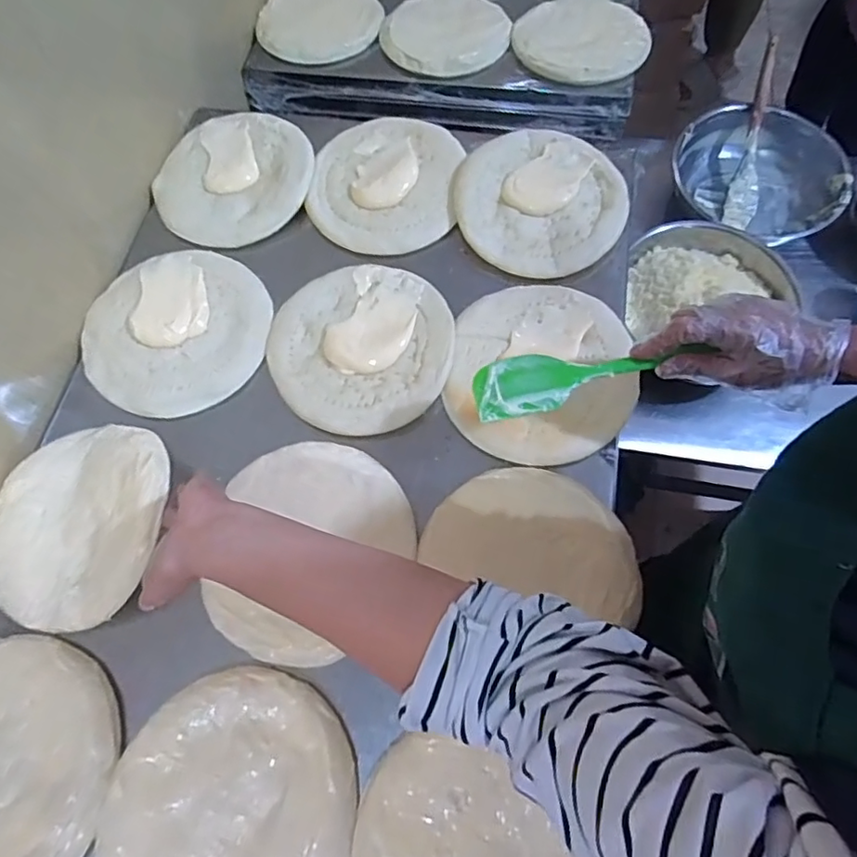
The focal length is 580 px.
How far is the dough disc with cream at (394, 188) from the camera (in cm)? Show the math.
Opposite edges: (306, 194), (451, 193)
Physical size: about 18.1 cm
Size in pixels = sqrt((451 - 306)^2 + (194 - 193)^2) = 145 px
Depth = focal length * physical size / size in pixels = 580 * 18.1 / 145 = 72.4 cm
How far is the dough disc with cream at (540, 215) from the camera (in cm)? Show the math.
Opposite edges: (452, 205), (629, 205)
Physical size: about 21.2 cm
Size in pixels = 629 - 452 = 177 px
Depth = focal length * physical size / size in pixels = 580 * 21.2 / 177 = 69.5 cm
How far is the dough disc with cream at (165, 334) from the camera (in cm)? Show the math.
Opposite edges: (80, 334), (269, 334)
Physical size: about 21.1 cm
Size in pixels = 269 - 80 = 189 px
Depth = focal length * physical size / size in pixels = 580 * 21.1 / 189 = 64.8 cm
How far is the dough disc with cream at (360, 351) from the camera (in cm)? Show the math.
Opposite edges: (265, 352), (453, 352)
Physical size: about 20.4 cm
Size in pixels = 453 - 265 = 188 px
Depth = focal length * physical size / size in pixels = 580 * 20.4 / 188 = 62.9 cm
